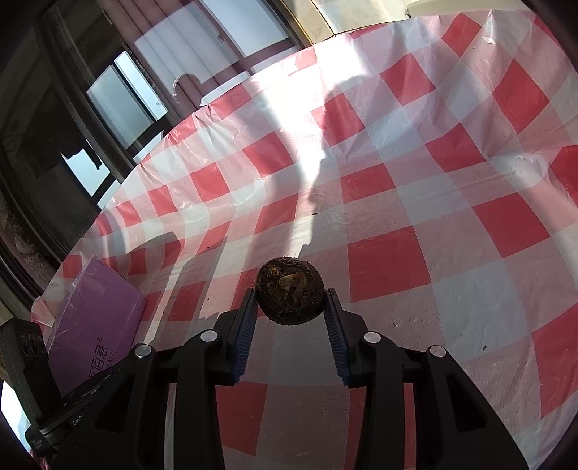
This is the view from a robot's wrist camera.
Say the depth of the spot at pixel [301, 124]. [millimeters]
~265 mm
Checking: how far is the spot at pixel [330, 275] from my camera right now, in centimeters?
~16.7 cm
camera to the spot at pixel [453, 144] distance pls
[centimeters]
~17.9 cm
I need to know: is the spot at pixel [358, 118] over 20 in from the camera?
No
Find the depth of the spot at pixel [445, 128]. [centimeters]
~18.2 cm
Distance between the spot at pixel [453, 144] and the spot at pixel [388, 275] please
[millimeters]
~175 mm
